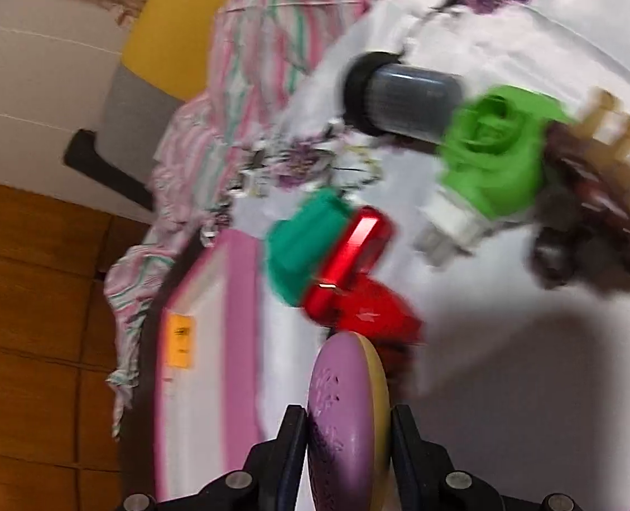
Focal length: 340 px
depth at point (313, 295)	0.19 metres
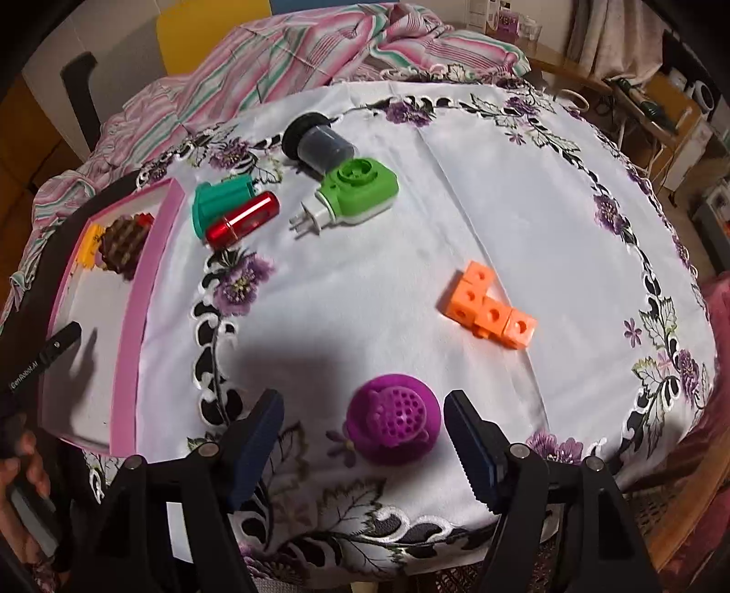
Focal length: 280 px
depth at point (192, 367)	0.19 metres
